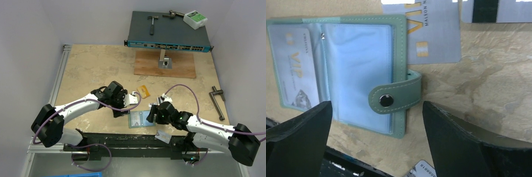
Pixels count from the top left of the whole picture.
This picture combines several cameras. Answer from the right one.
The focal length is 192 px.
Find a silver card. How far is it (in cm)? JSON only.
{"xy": [294, 71], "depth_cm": 19.5}
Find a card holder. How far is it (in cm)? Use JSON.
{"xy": [400, 54], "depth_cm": 14.7}
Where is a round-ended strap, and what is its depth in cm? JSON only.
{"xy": [396, 96], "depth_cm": 12.9}
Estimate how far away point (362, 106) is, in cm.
17.1
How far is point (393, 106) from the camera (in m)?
0.130
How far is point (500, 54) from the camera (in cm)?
12.0
